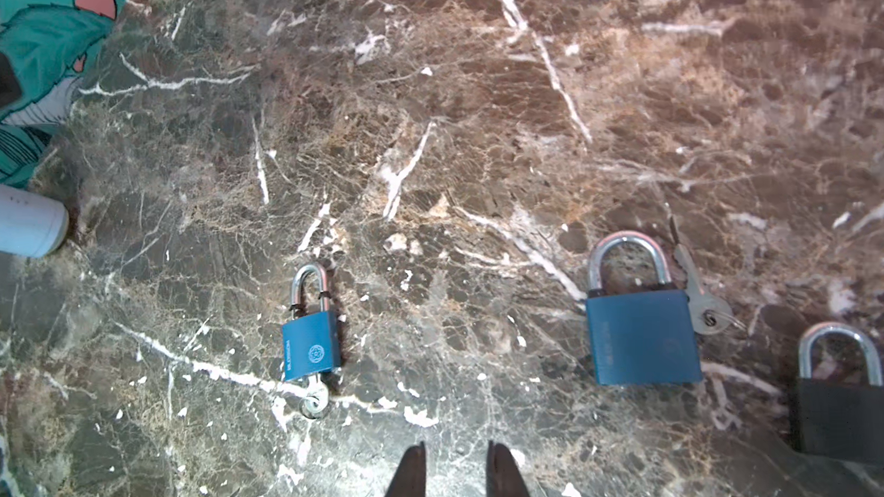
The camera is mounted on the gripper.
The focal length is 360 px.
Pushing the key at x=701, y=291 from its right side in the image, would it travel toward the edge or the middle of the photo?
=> the middle
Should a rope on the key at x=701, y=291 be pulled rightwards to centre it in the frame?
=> no
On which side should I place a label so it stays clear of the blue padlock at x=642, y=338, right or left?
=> left
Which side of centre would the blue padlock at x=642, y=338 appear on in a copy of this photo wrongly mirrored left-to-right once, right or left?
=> left
